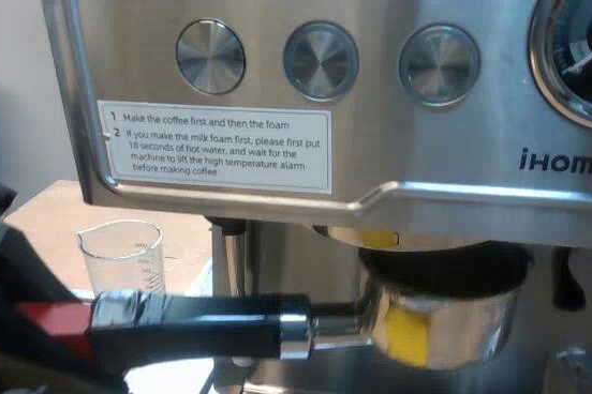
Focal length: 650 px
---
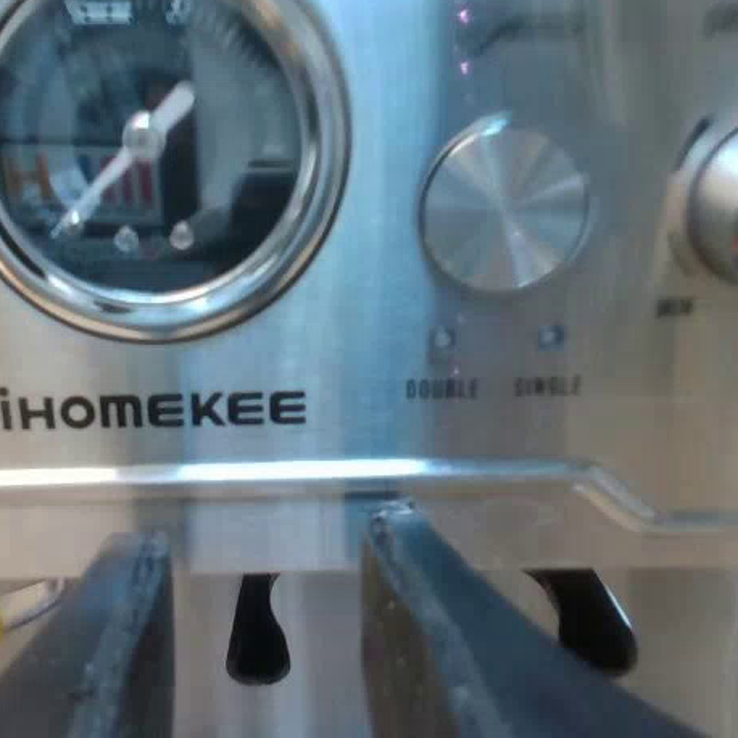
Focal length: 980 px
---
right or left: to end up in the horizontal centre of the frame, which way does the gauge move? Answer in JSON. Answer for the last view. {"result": "right"}
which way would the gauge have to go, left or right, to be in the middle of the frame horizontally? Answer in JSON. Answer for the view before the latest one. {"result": "left"}
